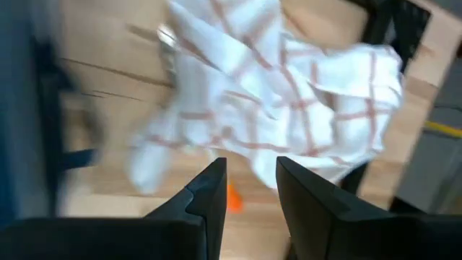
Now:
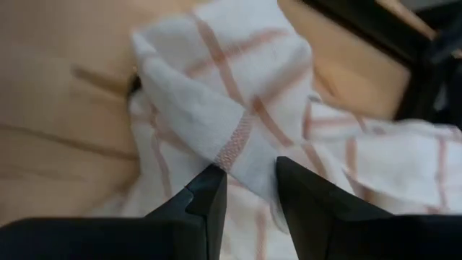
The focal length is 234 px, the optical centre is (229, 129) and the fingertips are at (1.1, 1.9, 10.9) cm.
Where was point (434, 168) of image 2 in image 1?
[368, 74]
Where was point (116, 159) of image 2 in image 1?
[159, 86]
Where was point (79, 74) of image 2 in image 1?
[132, 30]
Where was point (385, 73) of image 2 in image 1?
[345, 14]
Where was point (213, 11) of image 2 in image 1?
out of view
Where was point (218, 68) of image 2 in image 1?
[219, 17]
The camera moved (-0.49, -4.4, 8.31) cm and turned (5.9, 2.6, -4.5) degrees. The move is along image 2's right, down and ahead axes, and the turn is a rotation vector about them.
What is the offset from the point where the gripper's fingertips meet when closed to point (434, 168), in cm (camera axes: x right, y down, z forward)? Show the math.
Match in image 1: (368, 74)
Lens distortion: small
With the camera's turn undone = (368, 74) rotated by (-5.9, -2.6, 4.5) degrees = (355, 110)
Disparity in x = 355 - 434 = -79 px
Pixels from centre = 355 - 229 = 126 px
Depth = (focal length * move right - pixels from centre * move ahead) / disparity = (234 * (-0.49) - 126 * 8.31) / (-79) = (-114.66 - 1047.06) / (-79) = -1161.72 / (-79) = 14.7 cm
Right of the camera ~ 13.1 cm
Down from the camera ~ 2.5 cm
From the fingertips = (right, down, depth) - fingertips = (13.1, 2.5, 14.7) - (1.1, 1.9, 10.9) = (12.0, 0.6, 3.8) cm
Between the fingers? no
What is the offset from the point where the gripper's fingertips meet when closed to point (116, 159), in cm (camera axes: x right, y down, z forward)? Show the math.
Match in image 1: (159, 86)
Lens distortion: small
With the camera's turn undone = (159, 86) rotated by (-5.9, -2.6, 4.5) degrees = (151, 104)
Disparity in y = 104 - 159 = -55 px
Pixels from centre = 104 - 129 = -25 px
Depth = (focal length * move down - pixels from centre * move ahead) / disparity = (234 * (-4.4) - (-25) * 8.31) / (-55) = (-1029.6 - (-207.75)) / (-55) = -821.85 / (-55) = 14.9 cm
Right of the camera = (x - centre x) * depth / focal length = (116 - 229) * 14.9 / 234 = -7.2 cm
Down from the camera = (y - centre y) * depth / focal length = (159 - 129) * 14.9 / 234 = 1.9 cm
From the fingertips = (right, down, depth) - fingertips = (-7.2, 1.9, 14.9) - (1.1, 1.9, 10.9) = (-8.3, 0.0, 4.0) cm
Between the fingers? no
